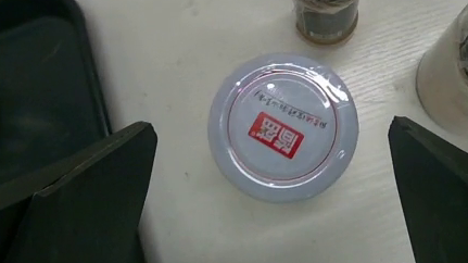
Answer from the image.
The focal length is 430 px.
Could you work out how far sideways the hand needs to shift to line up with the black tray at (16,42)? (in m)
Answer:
About 0.180 m to the left, I think.
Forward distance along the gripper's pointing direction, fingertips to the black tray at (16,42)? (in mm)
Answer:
Estimated 126 mm.
